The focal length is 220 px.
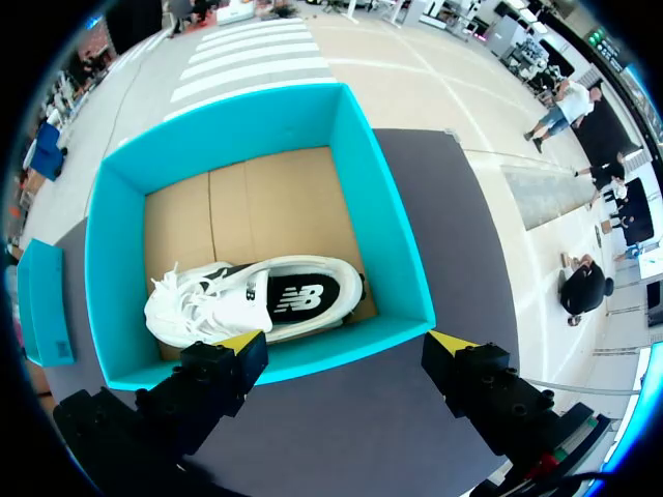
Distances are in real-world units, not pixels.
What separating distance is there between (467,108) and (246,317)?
8.600 ft

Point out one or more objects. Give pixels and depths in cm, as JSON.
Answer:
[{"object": "white sneaker", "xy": [253, 300], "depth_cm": 17.7}]

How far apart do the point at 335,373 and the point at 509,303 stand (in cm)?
38.4

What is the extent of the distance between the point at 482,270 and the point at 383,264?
24.9 cm

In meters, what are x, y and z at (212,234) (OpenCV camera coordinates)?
(-0.197, -0.030, 0.280)

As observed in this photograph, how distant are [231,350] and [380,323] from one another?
0.609 ft

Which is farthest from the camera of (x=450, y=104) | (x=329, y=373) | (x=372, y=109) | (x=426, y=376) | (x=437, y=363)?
(x=450, y=104)

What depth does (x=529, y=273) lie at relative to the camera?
1.373 metres

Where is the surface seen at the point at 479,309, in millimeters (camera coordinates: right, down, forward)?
(248, 101, 344)

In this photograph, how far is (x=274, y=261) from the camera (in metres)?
0.201

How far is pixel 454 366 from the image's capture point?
0.240 feet

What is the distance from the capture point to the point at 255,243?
0.954 feet

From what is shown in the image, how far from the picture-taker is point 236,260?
28.1cm

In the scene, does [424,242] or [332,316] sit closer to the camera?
[332,316]

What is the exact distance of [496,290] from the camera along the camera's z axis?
1.192 feet

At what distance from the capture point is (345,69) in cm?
147.0

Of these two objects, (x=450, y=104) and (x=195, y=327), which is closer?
(x=195, y=327)

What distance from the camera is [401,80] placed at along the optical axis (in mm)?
1565
